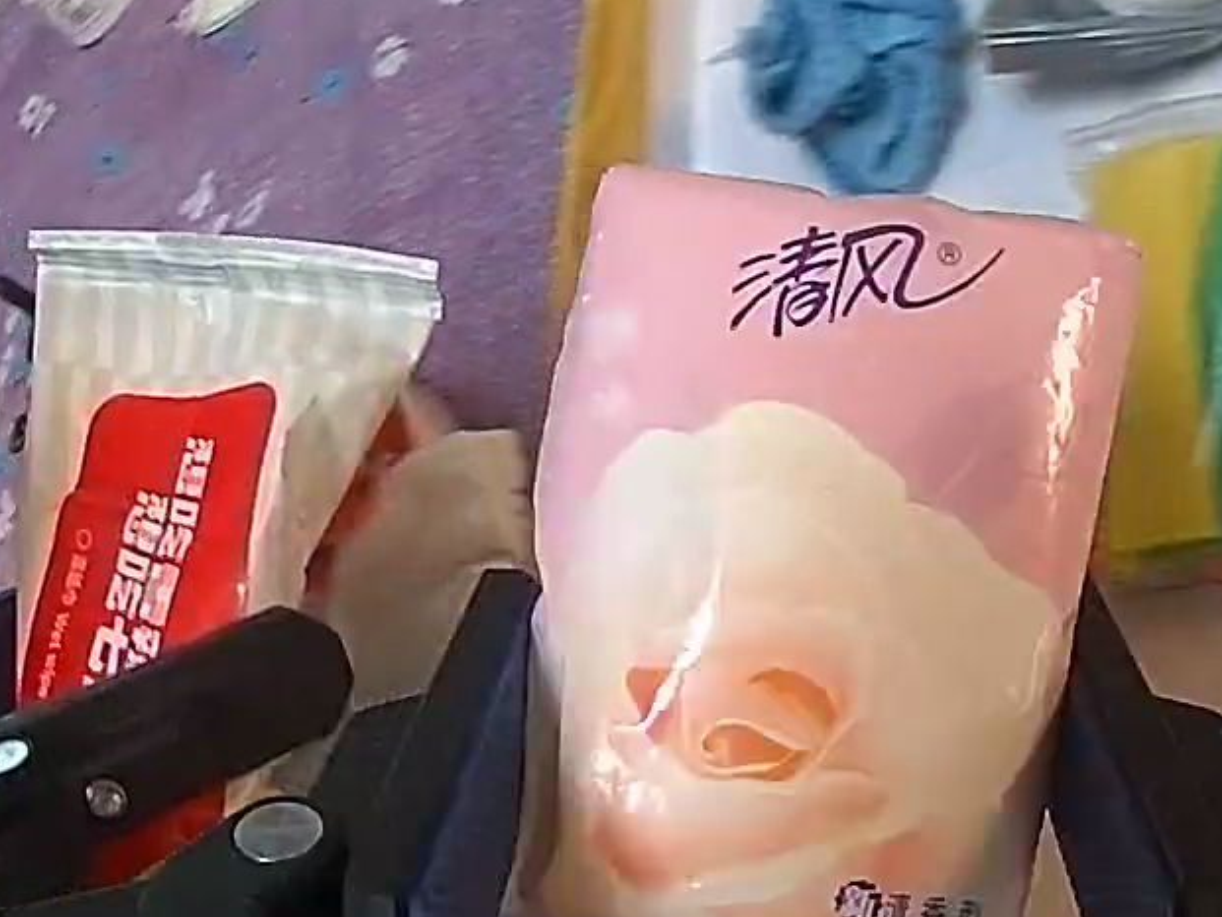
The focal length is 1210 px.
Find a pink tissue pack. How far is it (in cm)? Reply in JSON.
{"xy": [821, 429], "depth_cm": 10.5}
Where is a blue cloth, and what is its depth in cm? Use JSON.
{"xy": [855, 56], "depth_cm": 25.0}
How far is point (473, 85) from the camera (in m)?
0.392
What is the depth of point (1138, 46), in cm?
22.8
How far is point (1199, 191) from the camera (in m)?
0.206
